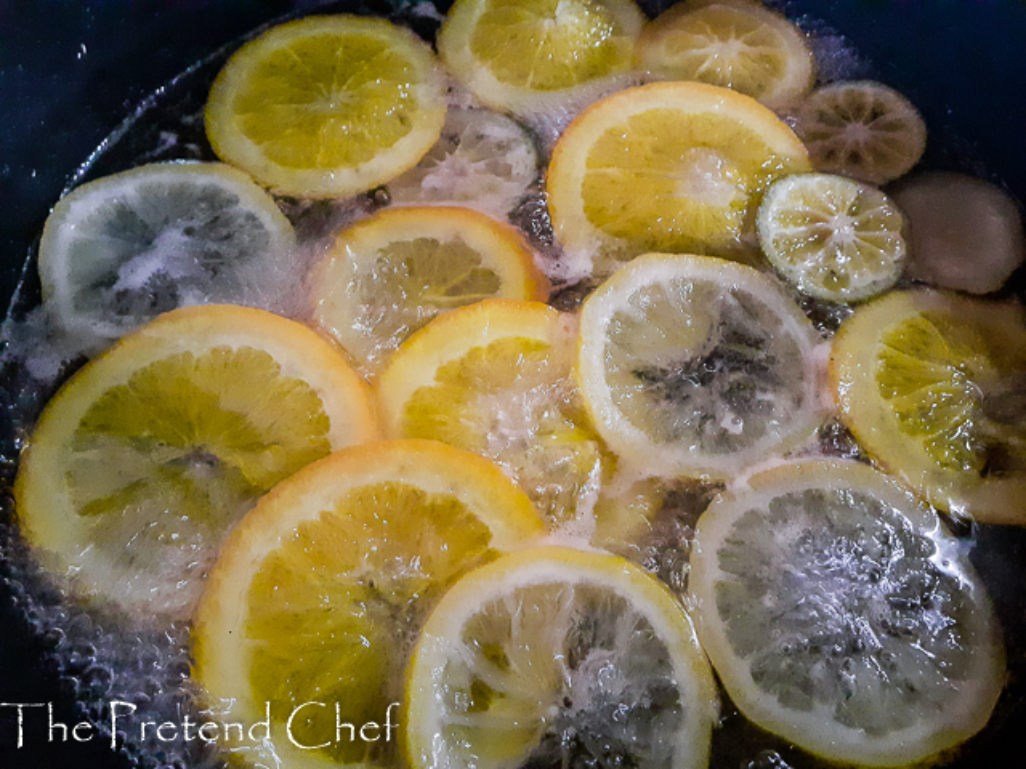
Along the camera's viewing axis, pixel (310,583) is 21 cm out.
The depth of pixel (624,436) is 22 cm.
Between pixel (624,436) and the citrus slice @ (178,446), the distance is 9 cm.
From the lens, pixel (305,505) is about 21 cm away.
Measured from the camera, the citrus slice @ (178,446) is 22 cm away.
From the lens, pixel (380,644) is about 21 cm away.
